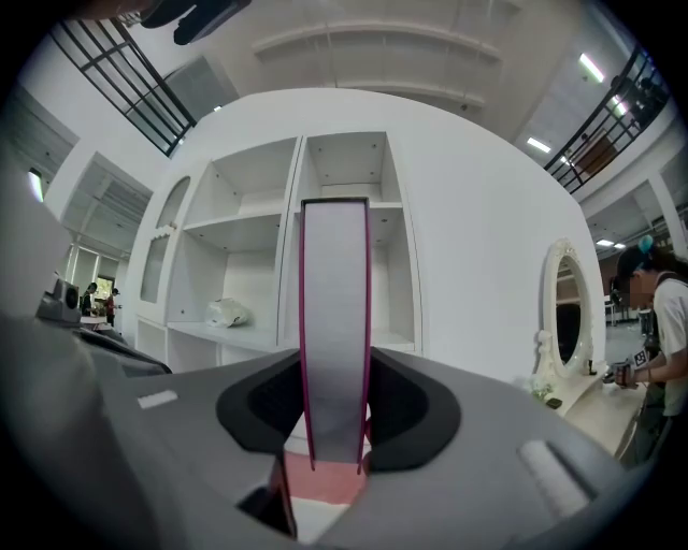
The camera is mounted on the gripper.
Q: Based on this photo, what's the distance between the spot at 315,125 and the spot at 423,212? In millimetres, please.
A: ~753 millimetres
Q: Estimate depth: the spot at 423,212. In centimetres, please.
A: ~56.6 centimetres
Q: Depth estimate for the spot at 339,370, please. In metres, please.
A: ~0.084 metres
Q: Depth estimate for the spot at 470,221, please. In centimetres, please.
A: ~54.7 centimetres
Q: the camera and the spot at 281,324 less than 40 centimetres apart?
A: yep
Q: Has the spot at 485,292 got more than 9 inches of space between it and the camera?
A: yep
